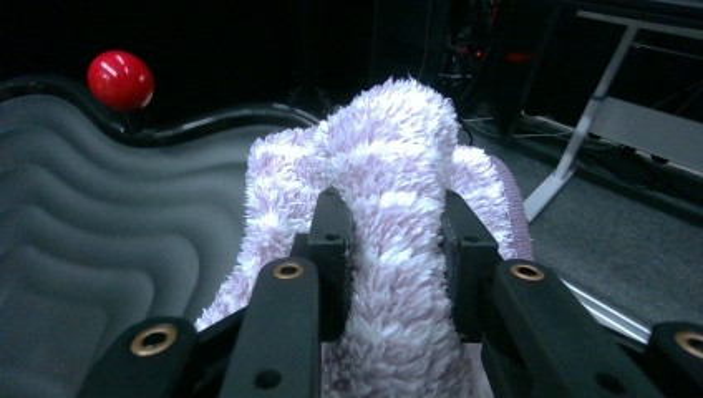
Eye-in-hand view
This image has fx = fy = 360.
1. Which is the closer of the two, the point at (37, 373) or the point at (622, 105)?
the point at (37, 373)
2. What distance separates the point at (453, 252) from the camera (cm)?
8.1cm
3. Need depth of the point at (50, 130) from the camera. I need it in cm.
23.6cm
4. Distance of the point at (45, 196) from the lens (cm)?
21.6cm
